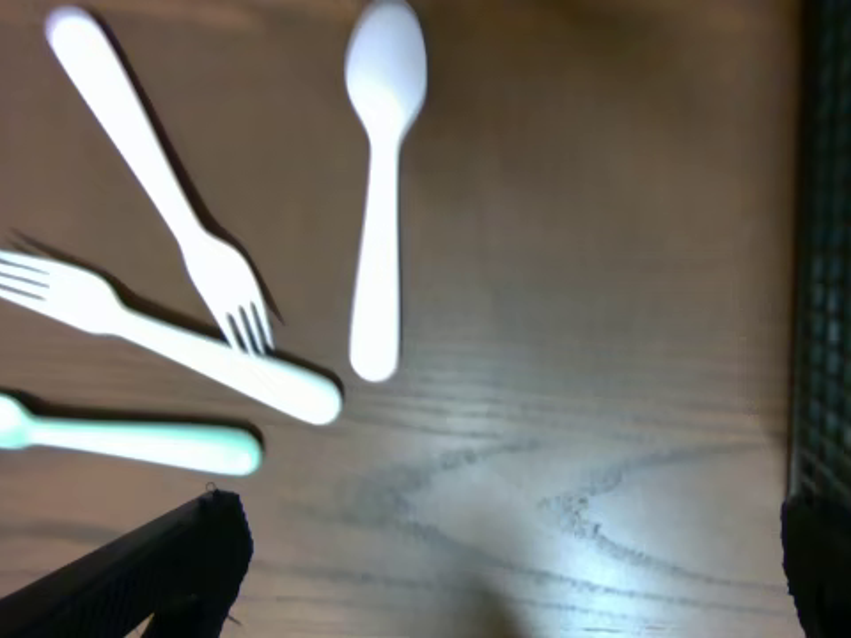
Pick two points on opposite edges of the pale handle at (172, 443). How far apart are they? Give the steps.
Physical span ≈ 10.7 cm
Opposite edges: (33, 426), (261, 455)
Span in the image = sqrt((261 - 33)^2 + (455 - 426)^2) = 230 px
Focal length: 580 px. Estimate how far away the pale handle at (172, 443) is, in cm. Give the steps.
Distance from the camera = focal length * physical span / span in the image = 580 * 10.7 / 230 = 27.0 cm
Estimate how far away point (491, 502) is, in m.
0.275
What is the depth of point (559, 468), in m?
0.271
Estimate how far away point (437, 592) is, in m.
0.284
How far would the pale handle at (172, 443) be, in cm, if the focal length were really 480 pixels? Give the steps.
Distance from the camera = focal length * physical span / span in the image = 480 * 10.7 / 230 = 22.3 cm
